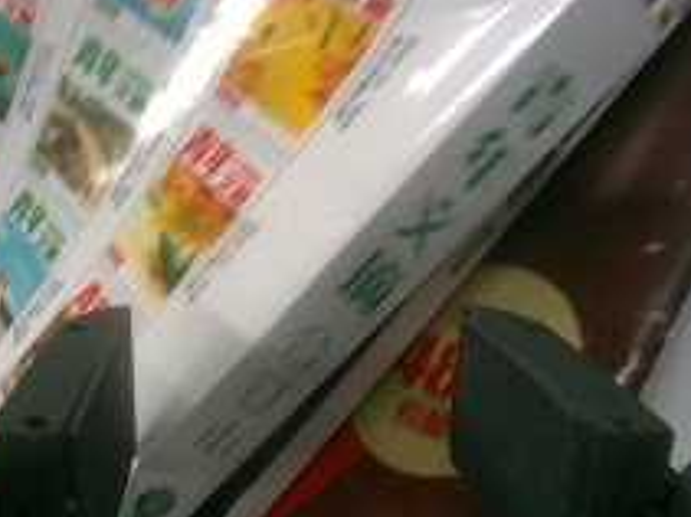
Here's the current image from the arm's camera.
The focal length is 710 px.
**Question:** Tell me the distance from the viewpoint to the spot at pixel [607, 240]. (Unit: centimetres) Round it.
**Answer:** 13

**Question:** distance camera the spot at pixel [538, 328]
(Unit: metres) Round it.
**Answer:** 0.09

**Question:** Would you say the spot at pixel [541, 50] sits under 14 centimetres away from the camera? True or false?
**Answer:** True.

